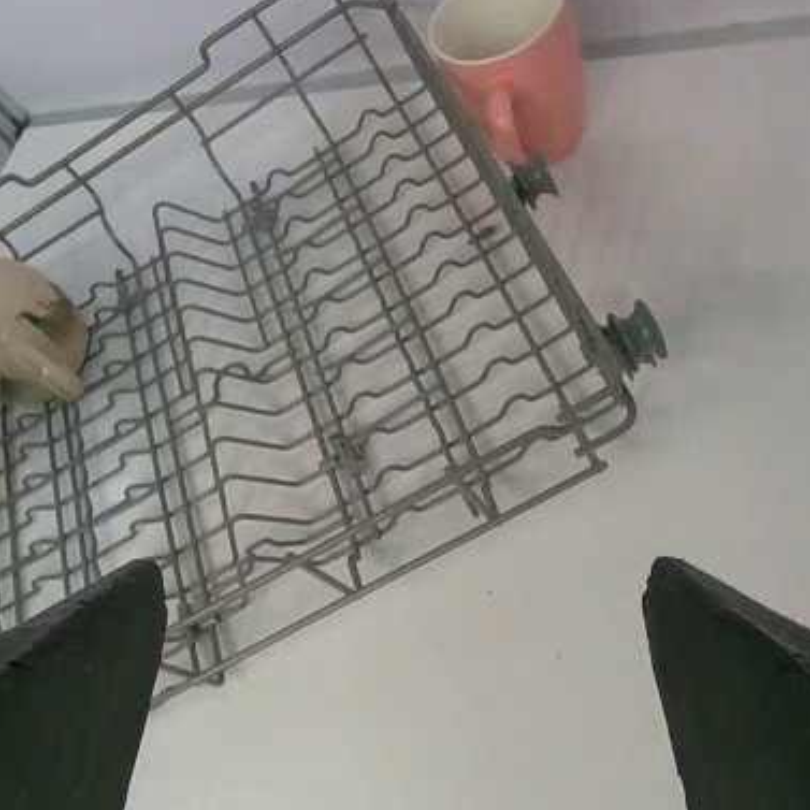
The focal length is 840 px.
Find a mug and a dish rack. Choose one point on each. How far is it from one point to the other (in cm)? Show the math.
Mug: pixel (503, 31), depth ≈ 51.8 cm
Dish rack: pixel (351, 364), depth ≈ 54.5 cm
Difference in the image plane ≈ 22.6 cm
Depth difference = 54.5 − 51.8 = 2.7 cm
Straight-line distance = √(difference in the image plane² + depth difference²) = √(22.6² + 2.7²) = 22.8 cm
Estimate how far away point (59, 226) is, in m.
0.741
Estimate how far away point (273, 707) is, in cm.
46.5
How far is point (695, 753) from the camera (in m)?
0.124
